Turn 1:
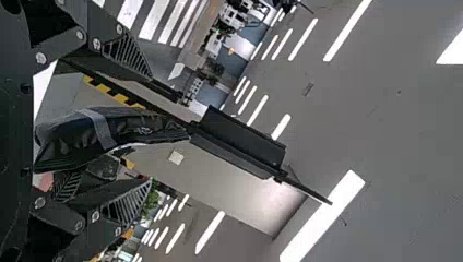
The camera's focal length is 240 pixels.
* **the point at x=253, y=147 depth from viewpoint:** 1.79 m.
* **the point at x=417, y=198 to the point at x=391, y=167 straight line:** 0.35 m.
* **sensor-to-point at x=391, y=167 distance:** 1.90 m.
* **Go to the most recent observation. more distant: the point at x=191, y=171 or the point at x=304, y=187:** The point at x=191, y=171.
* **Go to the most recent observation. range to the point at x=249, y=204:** 2.67 m.
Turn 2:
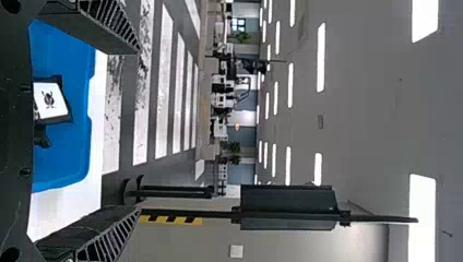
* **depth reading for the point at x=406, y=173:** 2.11 m.
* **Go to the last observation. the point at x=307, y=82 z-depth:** 5.03 m.
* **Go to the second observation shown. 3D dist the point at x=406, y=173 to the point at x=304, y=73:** 3.51 m.
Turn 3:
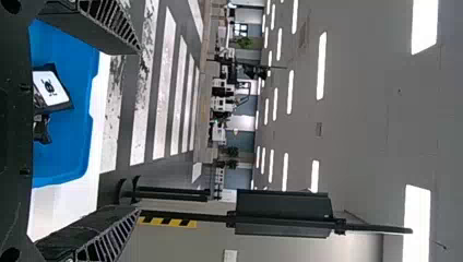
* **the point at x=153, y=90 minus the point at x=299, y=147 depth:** -2.22 m.
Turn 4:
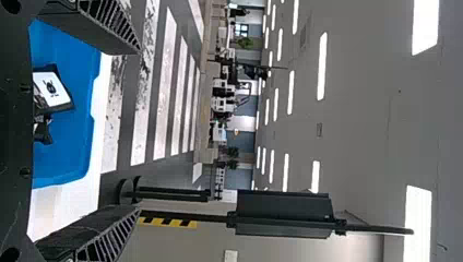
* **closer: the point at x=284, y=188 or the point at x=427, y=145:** The point at x=427, y=145.
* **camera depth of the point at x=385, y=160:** 2.41 m.
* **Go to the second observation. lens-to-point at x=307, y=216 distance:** 1.62 m.
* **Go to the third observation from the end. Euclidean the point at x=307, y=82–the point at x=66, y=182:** 5.11 m.
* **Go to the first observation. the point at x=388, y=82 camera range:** 2.43 m.
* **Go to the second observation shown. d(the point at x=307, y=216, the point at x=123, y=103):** 1.91 m.
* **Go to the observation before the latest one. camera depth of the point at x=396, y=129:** 2.25 m.
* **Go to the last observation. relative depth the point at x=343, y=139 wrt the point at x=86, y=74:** 2.86 m.
